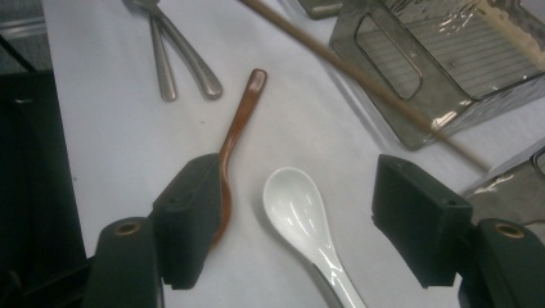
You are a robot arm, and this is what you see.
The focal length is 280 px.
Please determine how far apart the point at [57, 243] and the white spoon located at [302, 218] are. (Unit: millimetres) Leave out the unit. 184
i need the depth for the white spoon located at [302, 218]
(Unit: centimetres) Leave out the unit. 19.6
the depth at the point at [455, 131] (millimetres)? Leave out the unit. 256
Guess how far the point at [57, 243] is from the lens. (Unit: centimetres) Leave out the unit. 20.8
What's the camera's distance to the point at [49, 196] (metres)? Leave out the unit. 0.215
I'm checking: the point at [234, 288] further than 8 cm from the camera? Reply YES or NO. YES
